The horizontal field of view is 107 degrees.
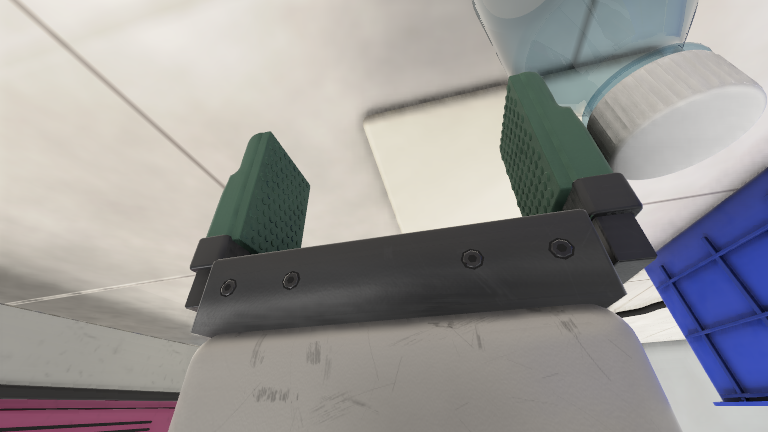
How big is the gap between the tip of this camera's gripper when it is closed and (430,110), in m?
0.092

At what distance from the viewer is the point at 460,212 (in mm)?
310

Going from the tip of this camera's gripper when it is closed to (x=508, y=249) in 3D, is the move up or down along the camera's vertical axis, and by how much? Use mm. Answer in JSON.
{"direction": "down", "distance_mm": 40}

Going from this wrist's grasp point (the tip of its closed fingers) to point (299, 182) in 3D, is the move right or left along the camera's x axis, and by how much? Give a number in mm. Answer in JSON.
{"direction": "left", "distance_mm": 44}

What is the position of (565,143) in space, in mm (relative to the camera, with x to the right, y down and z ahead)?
(50, -20, 80)

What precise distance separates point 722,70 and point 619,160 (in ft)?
0.085

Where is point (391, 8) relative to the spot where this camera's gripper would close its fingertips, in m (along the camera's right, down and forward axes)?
(0.001, -0.082, 0.033)

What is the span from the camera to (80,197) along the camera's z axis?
279mm

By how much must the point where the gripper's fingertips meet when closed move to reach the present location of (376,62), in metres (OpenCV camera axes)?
(-0.008, -0.065, 0.057)

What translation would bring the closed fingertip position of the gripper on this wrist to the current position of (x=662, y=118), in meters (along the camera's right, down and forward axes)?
(0.064, 0.010, -0.058)

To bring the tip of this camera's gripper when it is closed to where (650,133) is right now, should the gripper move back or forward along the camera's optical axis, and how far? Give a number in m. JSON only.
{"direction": "back", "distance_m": 0.054}

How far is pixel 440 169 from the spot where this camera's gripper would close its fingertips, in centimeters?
13.4

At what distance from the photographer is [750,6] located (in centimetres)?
16.7

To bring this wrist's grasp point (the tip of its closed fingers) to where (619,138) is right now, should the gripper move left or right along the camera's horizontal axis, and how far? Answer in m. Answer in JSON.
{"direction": "right", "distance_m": 0.059}

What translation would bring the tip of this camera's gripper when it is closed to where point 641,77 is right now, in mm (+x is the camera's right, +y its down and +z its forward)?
(63, -2, -53)

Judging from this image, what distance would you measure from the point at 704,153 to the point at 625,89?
0.099 ft

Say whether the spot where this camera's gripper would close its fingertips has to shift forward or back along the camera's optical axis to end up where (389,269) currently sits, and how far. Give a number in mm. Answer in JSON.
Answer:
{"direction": "back", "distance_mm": 61}

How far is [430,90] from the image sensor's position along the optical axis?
0.663ft

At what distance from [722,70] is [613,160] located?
0.027m

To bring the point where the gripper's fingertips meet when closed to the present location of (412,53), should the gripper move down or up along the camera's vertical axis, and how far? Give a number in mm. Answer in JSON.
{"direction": "up", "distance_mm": 69}
